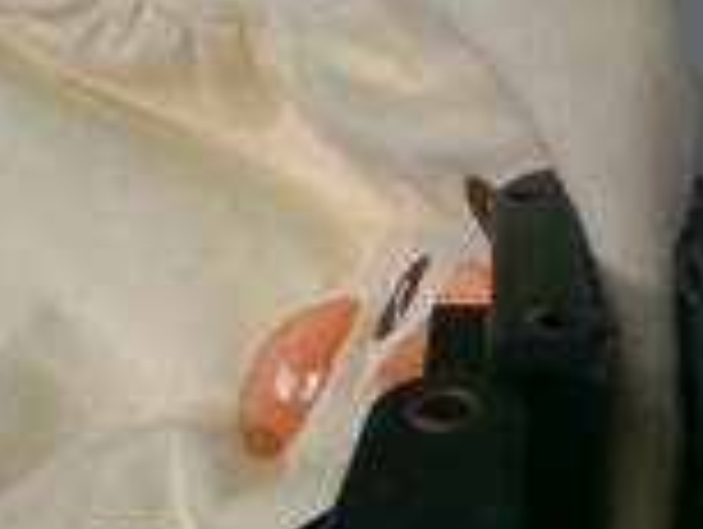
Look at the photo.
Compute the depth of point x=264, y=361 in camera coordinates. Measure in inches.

7.3 inches.

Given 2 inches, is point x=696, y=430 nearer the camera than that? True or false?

False.

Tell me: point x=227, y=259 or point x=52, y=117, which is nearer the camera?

Point x=227, y=259.

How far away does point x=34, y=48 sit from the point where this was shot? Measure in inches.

9.5 inches.

